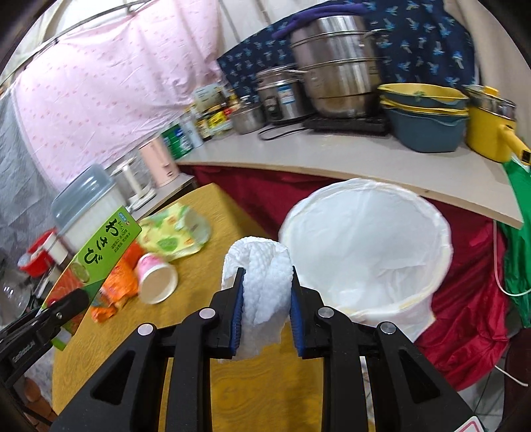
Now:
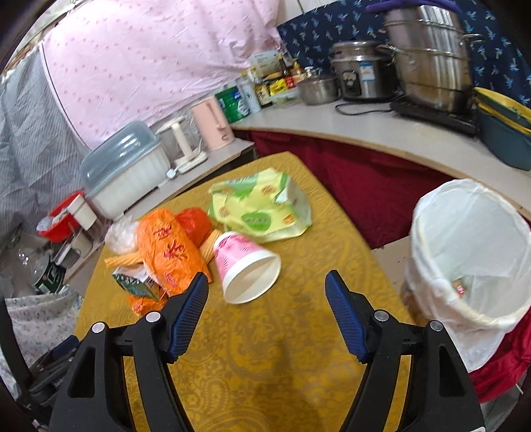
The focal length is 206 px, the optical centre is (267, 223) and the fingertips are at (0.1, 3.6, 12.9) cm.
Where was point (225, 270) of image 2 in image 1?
[140, 281]
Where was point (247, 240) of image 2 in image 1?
[156, 258]
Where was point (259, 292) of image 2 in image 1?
[166, 295]
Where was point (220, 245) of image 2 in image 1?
[140, 263]
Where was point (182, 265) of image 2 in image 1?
[119, 279]
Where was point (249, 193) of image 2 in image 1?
[162, 224]
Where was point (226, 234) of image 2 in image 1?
[145, 255]
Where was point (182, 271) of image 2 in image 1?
[119, 284]
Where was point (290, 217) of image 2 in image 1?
[191, 239]
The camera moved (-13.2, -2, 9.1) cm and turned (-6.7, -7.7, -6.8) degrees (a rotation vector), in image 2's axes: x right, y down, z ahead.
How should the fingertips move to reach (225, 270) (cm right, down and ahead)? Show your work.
In image 1: (140, 281)
Lens distortion: too large to triangulate
Estimated depth ≈ 23.9 cm
Right of the camera ≈ -5.0 cm
Down from the camera ≈ 5.6 cm
Offset = (right, down, depth) − fingertips = (-5.0, 5.6, 23.9) − (0.1, 3.6, 12.9) = (-5.1, 2.0, 11.0) cm
Between the fingers? no
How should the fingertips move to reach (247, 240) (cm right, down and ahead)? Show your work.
In image 1: (156, 258)
Lens distortion: too large to triangulate
Estimated depth ≈ 27.0 cm
Right of the camera = (x − centre x) × depth / focal length = (247 − 267) × 27.0 / 206 = -2.6 cm
Down from the camera = (y − centre y) × depth / focal length = (240 − 223) × 27.0 / 206 = 2.2 cm
Offset = (right, down, depth) − fingertips = (-2.6, 2.2, 27.0) − (0.1, 3.6, 12.9) = (-2.7, -1.4, 14.1) cm
Between the fingers? no
